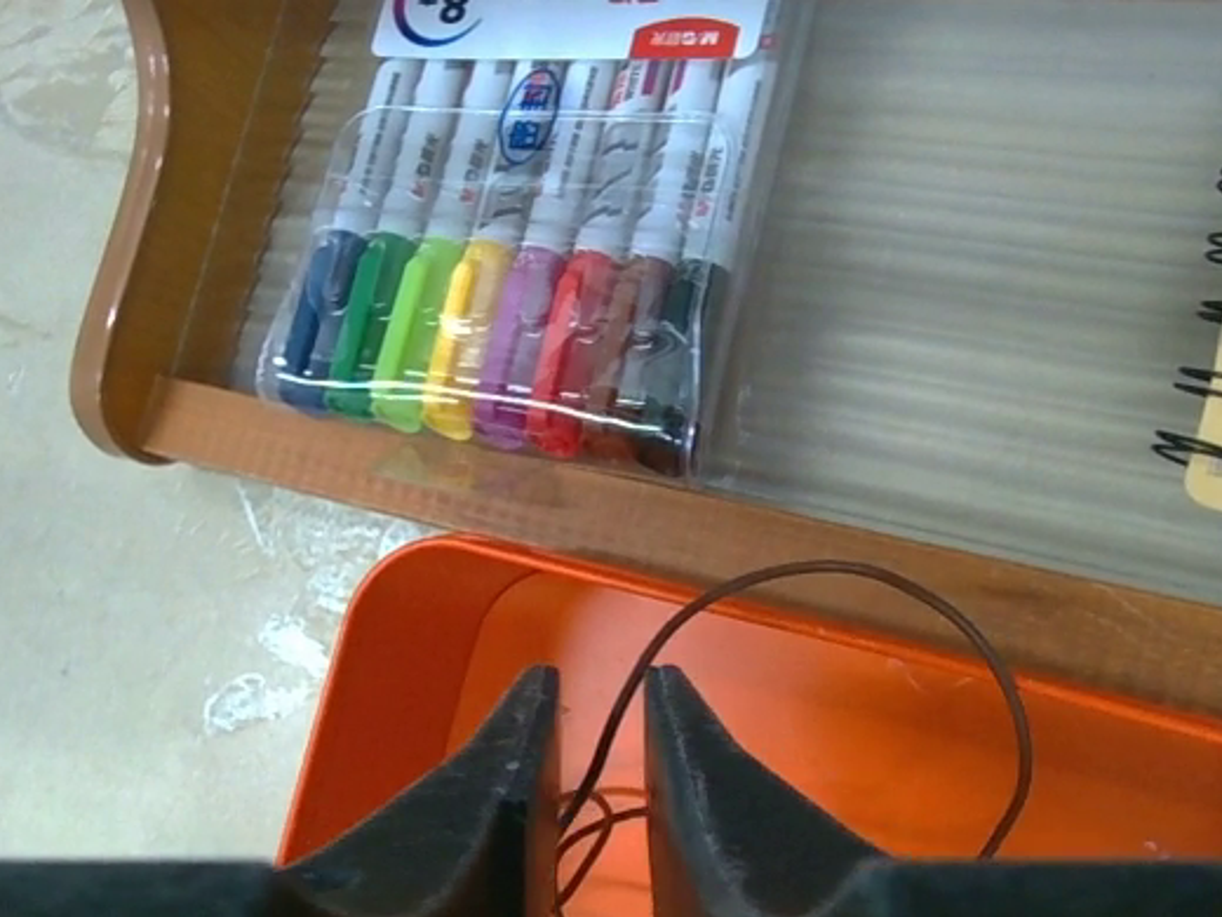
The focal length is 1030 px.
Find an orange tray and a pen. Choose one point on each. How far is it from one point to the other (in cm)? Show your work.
Orange tray: at (865, 715), depth ≈ 21.2 cm
Pen: at (588, 81), depth ≈ 21.7 cm
Offset in the image plane ≈ 14.6 cm
Depth offset = 21.7 - 21.2 = 0.5 cm
Straight-line distance = √(offset in the image plane² + depth offset²) = √(14.6² + 0.5²) = 14.6 cm
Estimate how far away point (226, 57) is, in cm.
25.5
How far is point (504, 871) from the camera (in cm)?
7.7
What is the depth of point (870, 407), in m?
0.22
